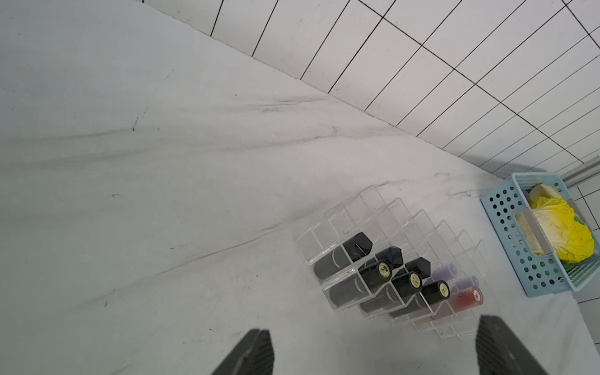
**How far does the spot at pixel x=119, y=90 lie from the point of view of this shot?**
around 31.9 cm

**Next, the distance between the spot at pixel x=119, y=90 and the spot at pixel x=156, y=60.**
around 5.6 cm

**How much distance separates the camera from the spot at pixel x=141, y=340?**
around 24.3 cm

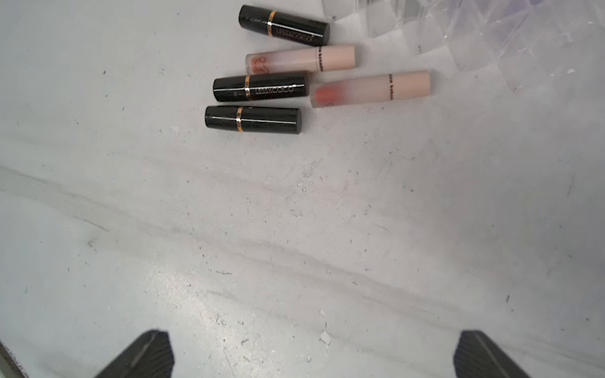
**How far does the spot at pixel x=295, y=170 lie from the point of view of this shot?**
around 27.5 cm

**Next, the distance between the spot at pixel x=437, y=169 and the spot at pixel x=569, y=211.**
around 9.1 cm

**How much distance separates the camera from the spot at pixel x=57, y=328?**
around 30.2 cm

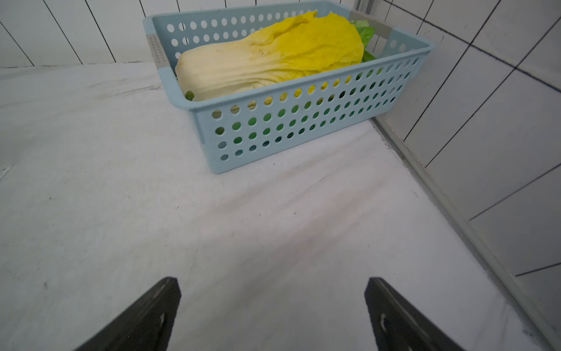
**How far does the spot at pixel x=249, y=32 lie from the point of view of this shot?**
around 30.2 cm

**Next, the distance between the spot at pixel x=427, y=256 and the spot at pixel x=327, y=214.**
around 8.9 cm

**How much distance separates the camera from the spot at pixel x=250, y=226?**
around 17.8 cm

